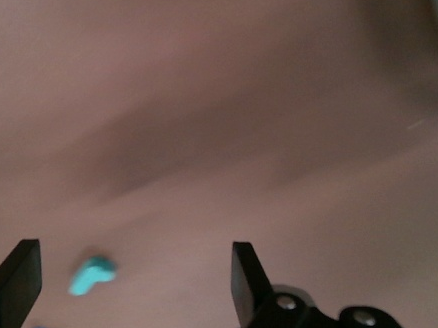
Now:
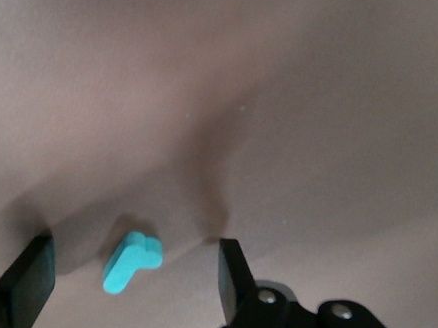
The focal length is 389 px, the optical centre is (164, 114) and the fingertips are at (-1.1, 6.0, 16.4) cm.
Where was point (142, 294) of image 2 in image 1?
[99, 296]
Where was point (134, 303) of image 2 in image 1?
[91, 301]
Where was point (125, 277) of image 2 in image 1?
[85, 285]
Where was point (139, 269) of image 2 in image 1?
[97, 281]
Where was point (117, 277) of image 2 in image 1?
[79, 285]
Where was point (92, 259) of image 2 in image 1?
[60, 273]
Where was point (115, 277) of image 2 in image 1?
[77, 285]
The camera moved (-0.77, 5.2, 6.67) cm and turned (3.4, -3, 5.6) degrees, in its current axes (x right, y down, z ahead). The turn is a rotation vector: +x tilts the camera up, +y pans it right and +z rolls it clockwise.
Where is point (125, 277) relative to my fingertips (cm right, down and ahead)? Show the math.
Match in image 1: (85, 285)
Lens distortion: small
Corrected for the turn = (85, 285) rotated by (-3.4, 3, -5.6) degrees = (122, 318)
Parallax in y = 318 - 277 = 41 px
Pixels from centre = 318 - 114 = 204 px
Depth = (focal length * move down - pixels from centre * move ahead) / parallax = (389 * 5.2 - 204 * 6.67) / 41 = (2022.8 - 1360.68) / 41 = 662.12 / 41 = 16.1 cm
Right of the camera = (x - centre x) * depth / focal length = (125 - 164) * 16.1 / 389 = -1.6 cm
Down from the camera = (y - centre y) * depth / focal length = (277 - 114) * 16.1 / 389 = 6.7 cm
Offset = (right, down, depth) - fingertips = (-1.6, 6.7, 16.1) - (-1.1, 6.0, 16.4) = (-0.5, 0.7, -0.3) cm
Between the fingers? yes
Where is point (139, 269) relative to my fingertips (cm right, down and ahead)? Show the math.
Match in image 1: (97, 281)
Lens distortion: small
Corrected for the turn = (97, 281) rotated by (-3.4, 3, -5.6) degrees = (134, 313)
Parallax in y = 313 - 269 = 44 px
Pixels from centre = 313 - 114 = 199 px
Depth = (focal length * move down - pixels from centre * move ahead) / parallax = (389 * 5.2 - 199 * 6.67) / 44 = (2022.8 - 1327.33) / 44 = 695.47 / 44 = 15.8 cm
Right of the camera = (x - centre x) * depth / focal length = (139 - 164) * 15.8 / 389 = -1.0 cm
Down from the camera = (y - centre y) * depth / focal length = (269 - 114) * 15.8 / 389 = 6.3 cm
Offset = (right, down, depth) - fingertips = (-1.0, 6.3, 15.8) - (-1.1, 6.0, 16.4) = (0.1, 0.3, -0.6) cm
Between the fingers? yes
